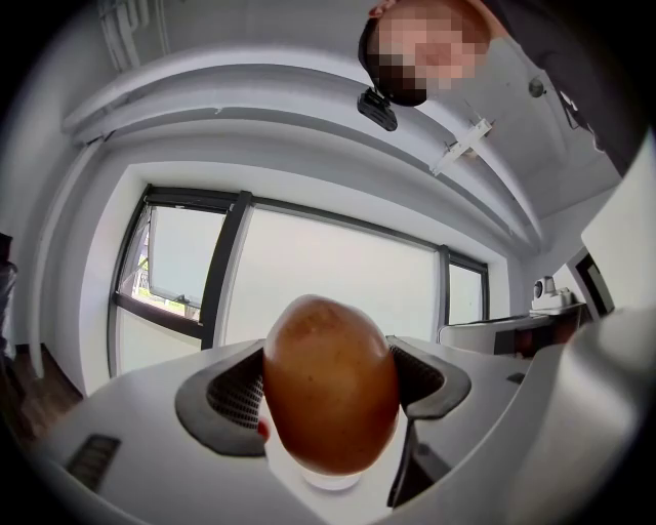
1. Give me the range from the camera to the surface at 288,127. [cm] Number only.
66.3
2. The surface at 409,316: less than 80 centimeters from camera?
no
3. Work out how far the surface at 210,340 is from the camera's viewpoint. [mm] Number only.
649
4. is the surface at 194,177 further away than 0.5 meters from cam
yes
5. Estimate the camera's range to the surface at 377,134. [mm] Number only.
613
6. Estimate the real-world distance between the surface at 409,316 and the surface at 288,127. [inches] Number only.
58.1
